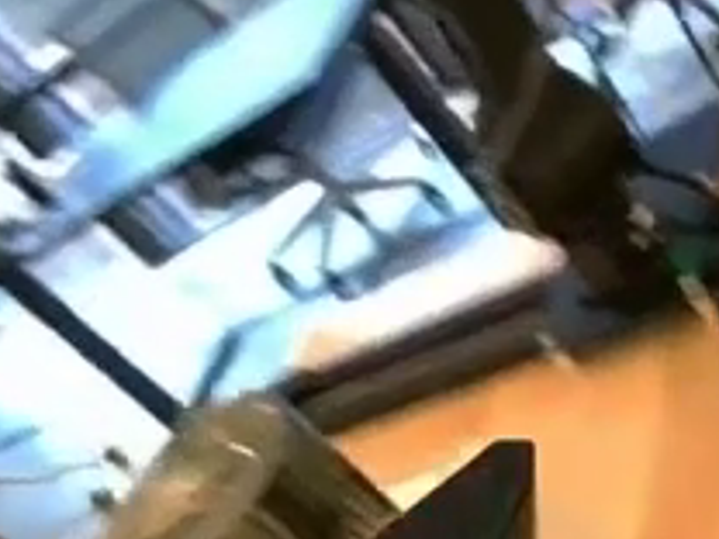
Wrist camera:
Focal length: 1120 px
Input: the depth at pixel (271, 295)? A rough figure will do. Spell it out.
Output: three hundred eighty centimetres
Input: the depth at pixel (402, 447)? A rough figure will do. Spell it out.
Output: seventy-nine centimetres
Input: the depth at pixel (112, 405)? A rough figure will do. Spell it out.
Output: four hundred one centimetres
Input: the depth at pixel (139, 402)? A rough figure will do. Spell it out.
Output: three hundred fifty-six centimetres
Input: the depth at pixel (388, 333)? A rough figure will do. Spell it out.
Output: ninety centimetres
Input: the depth at pixel (70, 212)? A rough figure will do. Spell it out.
Output: two hundred sixty-eight centimetres
Input: What's the camera's distance to pixel (84, 423)? A rough figure will do. Spell it out.
Output: four hundred three centimetres
Input: Estimate how far pixel (271, 295) lies from pixel (70, 212) in the physical scene. A rough figure will do. Spell it out.
Output: one hundred twenty centimetres
